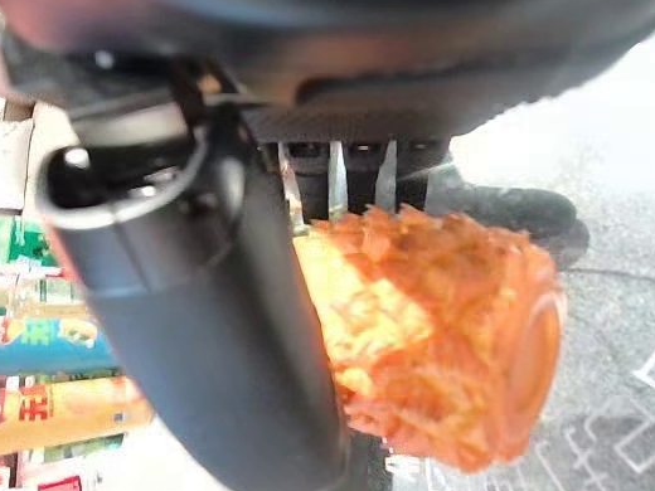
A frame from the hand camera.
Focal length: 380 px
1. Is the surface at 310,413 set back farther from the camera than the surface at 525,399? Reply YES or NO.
NO
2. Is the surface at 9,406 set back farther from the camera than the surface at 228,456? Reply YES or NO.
YES
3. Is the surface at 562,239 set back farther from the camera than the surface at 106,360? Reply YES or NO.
NO
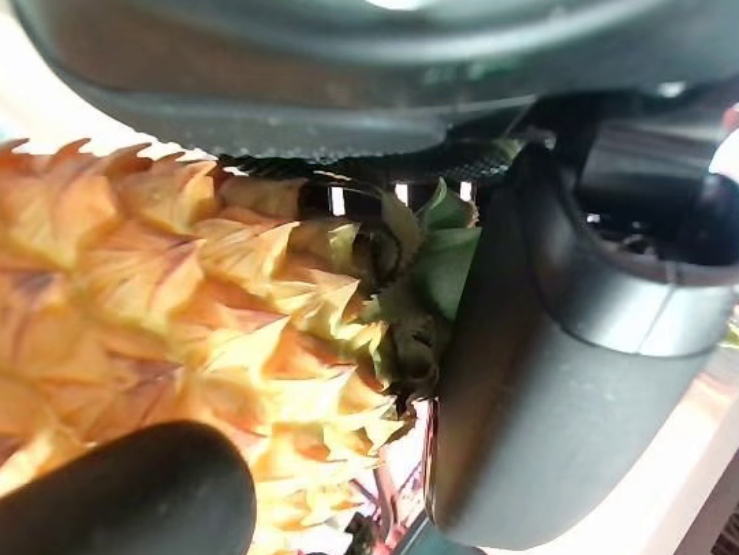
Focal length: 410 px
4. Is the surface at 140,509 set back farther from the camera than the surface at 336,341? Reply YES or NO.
NO
